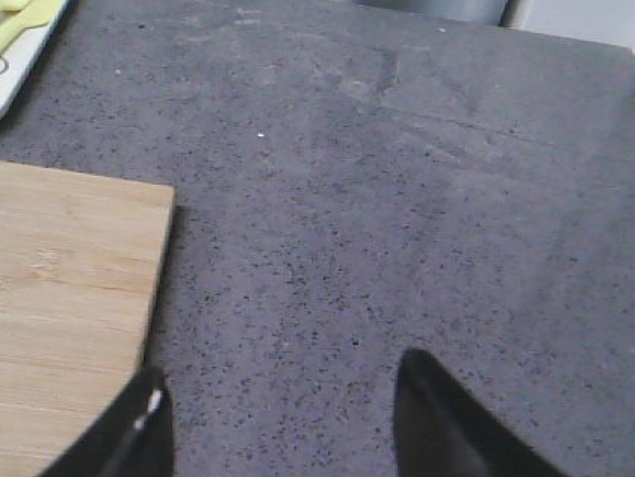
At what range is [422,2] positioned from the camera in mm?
717

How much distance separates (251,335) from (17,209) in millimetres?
134

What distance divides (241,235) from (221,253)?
1.9cm

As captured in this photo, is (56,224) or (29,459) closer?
(29,459)

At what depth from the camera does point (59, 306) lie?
329mm

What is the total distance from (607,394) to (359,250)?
144 mm

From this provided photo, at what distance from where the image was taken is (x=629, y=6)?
0.699 m

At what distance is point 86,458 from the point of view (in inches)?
3.35

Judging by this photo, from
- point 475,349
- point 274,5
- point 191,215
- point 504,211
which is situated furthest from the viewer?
point 274,5

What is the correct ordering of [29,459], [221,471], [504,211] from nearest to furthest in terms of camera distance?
[29,459], [221,471], [504,211]

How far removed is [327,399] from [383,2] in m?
0.483

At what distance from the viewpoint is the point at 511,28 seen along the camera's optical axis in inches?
28.62

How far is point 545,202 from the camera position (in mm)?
498

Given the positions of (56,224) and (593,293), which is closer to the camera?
(56,224)

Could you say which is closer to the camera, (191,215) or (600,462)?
(600,462)

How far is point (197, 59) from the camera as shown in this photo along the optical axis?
1.833ft

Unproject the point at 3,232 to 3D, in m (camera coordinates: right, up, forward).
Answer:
(-0.152, 0.003, 0.355)

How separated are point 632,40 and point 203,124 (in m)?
0.449

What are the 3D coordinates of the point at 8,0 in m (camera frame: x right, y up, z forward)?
(-0.234, 0.180, 0.549)

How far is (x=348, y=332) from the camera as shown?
374mm

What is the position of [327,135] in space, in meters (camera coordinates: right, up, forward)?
(0.007, 0.071, 0.510)

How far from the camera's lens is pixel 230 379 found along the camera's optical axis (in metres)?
0.337

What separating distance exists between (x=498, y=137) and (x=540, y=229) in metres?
0.104
